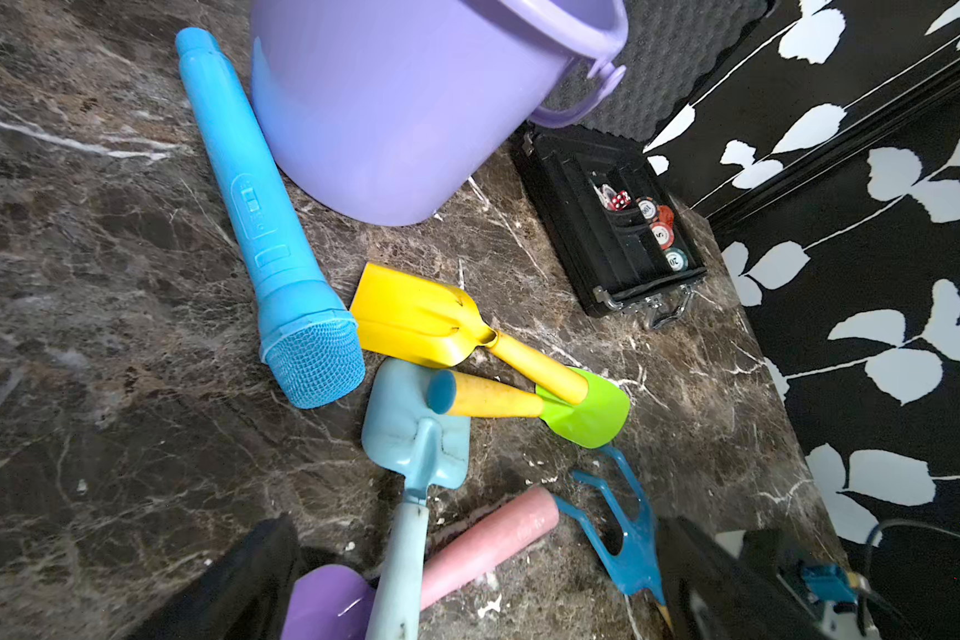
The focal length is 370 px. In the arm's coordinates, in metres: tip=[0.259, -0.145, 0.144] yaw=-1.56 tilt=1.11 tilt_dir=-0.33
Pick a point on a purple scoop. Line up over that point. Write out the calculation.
Purple scoop: at (325, 616)
Spot straight below the gripper: (329, 546)
Error right in the picture ≈ 0.002 m
Error up in the picture ≈ -0.026 m
Picture right, in the arm's axes = (cos(yaw), sin(yaw)) = (cos(-1.56), sin(-1.56)) = (0.011, -1.000)
Picture up, in the arm's axes = (-sin(yaw), cos(yaw)) = (1.000, 0.011)
Move = error right × picture right + error up × picture up = 0.002 × (0.011, -1.000) + (-0.026) × (1.000, 0.011) = (-0.026, -0.002) m
New position = tip + move = (0.259, -0.145) + (-0.026, -0.002) = (0.233, -0.147) m
Distance to move = √((-0.026)² + (-0.002)²) = 0.026 m
Lined up before moving (within 0.02 m)? 0.026 ≥ 0.02, so no
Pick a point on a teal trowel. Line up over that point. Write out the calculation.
Teal trowel: at (413, 431)
Spot straight below the gripper: (329, 546)
Error right in the picture ≈ 0.028 m
Error up in the picture ≈ 0.053 m
Picture right, in the arm's axes = (cos(yaw), sin(yaw)) = (cos(-1.56), sin(-1.56)) = (0.011, -1.000)
Picture up, in the arm's axes = (-sin(yaw), cos(yaw)) = (1.000, 0.011)
Move = error right × picture right + error up × picture up = 0.028 × (0.011, -1.000) + 0.053 × (1.000, 0.011) = (0.053, -0.027) m
New position = tip + move = (0.259, -0.145) + (0.053, -0.027) = (0.312, -0.172) m
Distance to move = √(0.053² + (-0.027)²) = 0.059 m
Lined up before moving (within 0.02 m)? 0.059 ≥ 0.02, so no
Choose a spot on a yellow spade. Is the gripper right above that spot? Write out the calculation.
Yellow spade: at (413, 313)
Spot straight below the gripper: (329, 546)
Error right in the picture ≈ 0.023 m
Error up in the picture ≈ 0.127 m
Picture right, in the arm's axes = (cos(yaw), sin(yaw)) = (cos(-1.56), sin(-1.56)) = (0.011, -1.000)
Picture up, in the arm's axes = (-sin(yaw), cos(yaw)) = (1.000, 0.011)
Move = error right × picture right + error up × picture up = 0.023 × (0.011, -1.000) + 0.127 × (1.000, 0.011) = (0.127, -0.022) m
New position = tip + move = (0.259, -0.145) + (0.127, -0.022) = (0.386, -0.167) m
Distance to move = √(0.127² + (-0.022)²) = 0.129 m
Lined up (within 0.02 m)? 0.129 ≥ 0.02, so no
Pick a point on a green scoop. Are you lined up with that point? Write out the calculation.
Green scoop: at (586, 410)
Spot straight below the gripper: (329, 546)
Error right in the picture ≈ 0.190 m
Error up in the picture ≈ 0.097 m
Picture right, in the arm's axes = (cos(yaw), sin(yaw)) = (cos(-1.56), sin(-1.56)) = (0.011, -1.000)
Picture up, in the arm's axes = (-sin(yaw), cos(yaw)) = (1.000, 0.011)
Move = error right × picture right + error up × picture up = 0.190 × (0.011, -1.000) + 0.097 × (1.000, 0.011) = (0.099, -0.189) m
New position = tip + move = (0.259, -0.145) + (0.099, -0.189) = (0.358, -0.334) m
Distance to move = √(0.099² + (-0.189)²) = 0.213 m
Lined up (within 0.02 m)? 0.213 ≥ 0.02, so no
